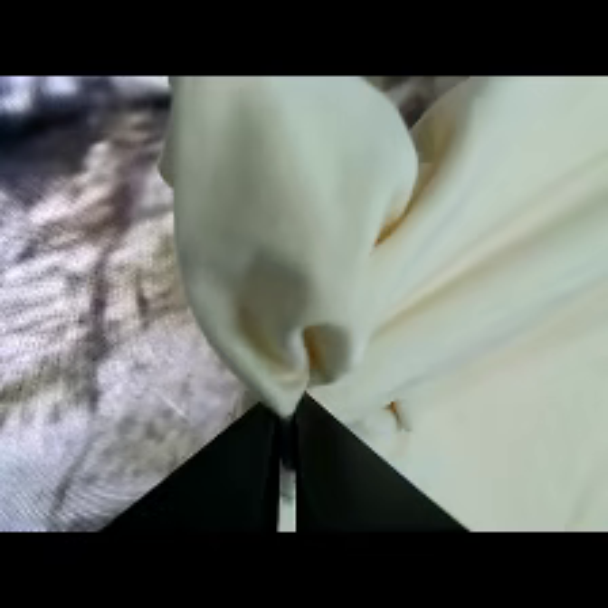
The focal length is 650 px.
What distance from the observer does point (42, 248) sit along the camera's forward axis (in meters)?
0.170

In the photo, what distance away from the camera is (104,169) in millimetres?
173

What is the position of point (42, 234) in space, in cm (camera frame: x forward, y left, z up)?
(16.9, 6.3, 2.1)

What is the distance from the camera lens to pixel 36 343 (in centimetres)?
17.6

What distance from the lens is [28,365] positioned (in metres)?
0.176

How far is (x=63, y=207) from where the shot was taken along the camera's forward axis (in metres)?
0.170

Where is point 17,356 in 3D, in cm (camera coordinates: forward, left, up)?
(17.4, 7.1, -1.1)

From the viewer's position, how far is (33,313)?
17.3 centimetres

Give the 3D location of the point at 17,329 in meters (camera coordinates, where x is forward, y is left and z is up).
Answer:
(0.173, 0.070, -0.004)

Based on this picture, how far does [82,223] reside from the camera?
173 mm

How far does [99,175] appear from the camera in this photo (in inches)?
6.79

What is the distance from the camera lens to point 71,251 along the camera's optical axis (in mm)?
174
